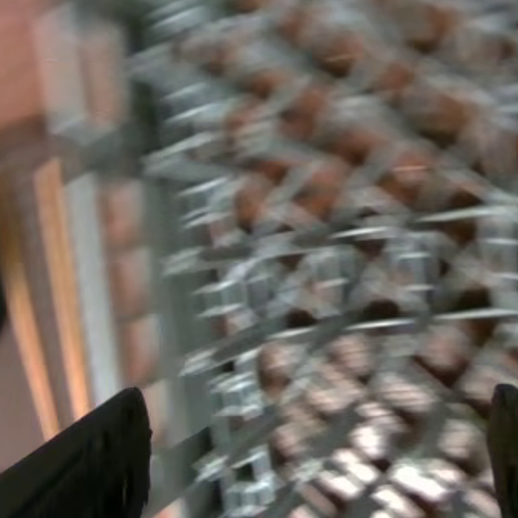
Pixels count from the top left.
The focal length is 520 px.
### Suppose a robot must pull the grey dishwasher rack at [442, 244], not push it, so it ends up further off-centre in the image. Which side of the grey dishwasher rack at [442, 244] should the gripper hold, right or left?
right

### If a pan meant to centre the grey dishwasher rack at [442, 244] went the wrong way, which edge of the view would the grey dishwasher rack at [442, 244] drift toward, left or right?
right

